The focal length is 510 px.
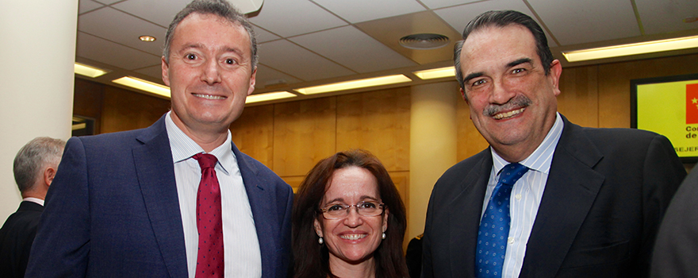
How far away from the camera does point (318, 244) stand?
2242 mm

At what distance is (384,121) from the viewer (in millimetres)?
7680

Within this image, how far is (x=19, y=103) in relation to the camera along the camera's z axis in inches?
107

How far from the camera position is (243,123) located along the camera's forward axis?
9.02 m

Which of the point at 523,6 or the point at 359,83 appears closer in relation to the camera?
the point at 523,6

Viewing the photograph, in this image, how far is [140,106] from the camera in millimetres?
8039

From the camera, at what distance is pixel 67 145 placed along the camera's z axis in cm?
147

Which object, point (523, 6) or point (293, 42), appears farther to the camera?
point (293, 42)

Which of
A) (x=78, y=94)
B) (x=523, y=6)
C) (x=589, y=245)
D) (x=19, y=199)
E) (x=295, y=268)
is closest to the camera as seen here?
(x=589, y=245)

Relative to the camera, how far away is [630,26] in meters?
4.86

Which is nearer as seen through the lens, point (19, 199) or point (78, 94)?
point (19, 199)

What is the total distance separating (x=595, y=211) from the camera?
1438 millimetres

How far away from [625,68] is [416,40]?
268 centimetres

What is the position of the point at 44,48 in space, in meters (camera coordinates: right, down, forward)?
(-1.69, -0.50, 2.84)

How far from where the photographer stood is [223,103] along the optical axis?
1629 millimetres

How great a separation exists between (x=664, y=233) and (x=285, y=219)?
1485mm

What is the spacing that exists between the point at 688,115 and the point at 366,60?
3609 mm

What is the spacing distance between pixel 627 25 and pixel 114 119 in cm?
678

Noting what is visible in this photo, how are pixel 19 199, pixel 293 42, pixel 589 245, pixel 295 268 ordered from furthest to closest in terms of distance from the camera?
pixel 293 42
pixel 19 199
pixel 295 268
pixel 589 245

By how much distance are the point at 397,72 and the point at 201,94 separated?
5184 millimetres

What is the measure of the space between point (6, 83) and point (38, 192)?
2.02ft

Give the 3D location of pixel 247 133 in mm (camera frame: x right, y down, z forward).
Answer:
(-1765, -104, 8930)

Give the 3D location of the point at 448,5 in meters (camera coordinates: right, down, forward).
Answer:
(0.86, -1.15, 4.41)
